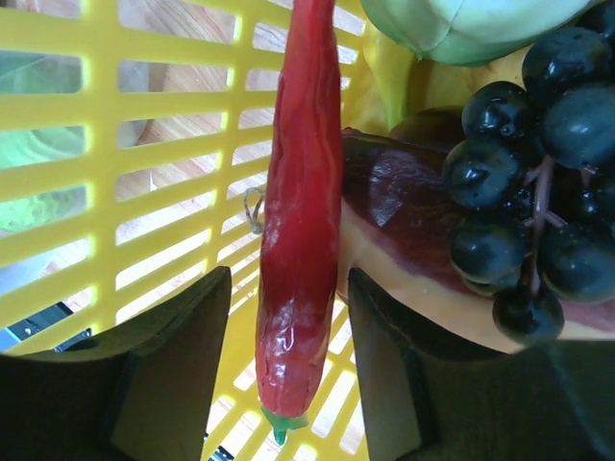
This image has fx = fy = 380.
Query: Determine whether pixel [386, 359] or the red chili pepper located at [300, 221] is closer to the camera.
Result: pixel [386, 359]
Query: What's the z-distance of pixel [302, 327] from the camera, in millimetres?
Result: 128 mm
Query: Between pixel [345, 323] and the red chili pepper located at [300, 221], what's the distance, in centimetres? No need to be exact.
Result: 14 cm
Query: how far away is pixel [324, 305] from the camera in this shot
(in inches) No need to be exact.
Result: 5 in
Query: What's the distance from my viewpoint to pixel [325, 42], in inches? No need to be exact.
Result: 4 in
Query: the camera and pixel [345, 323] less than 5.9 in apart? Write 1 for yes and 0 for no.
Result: 0
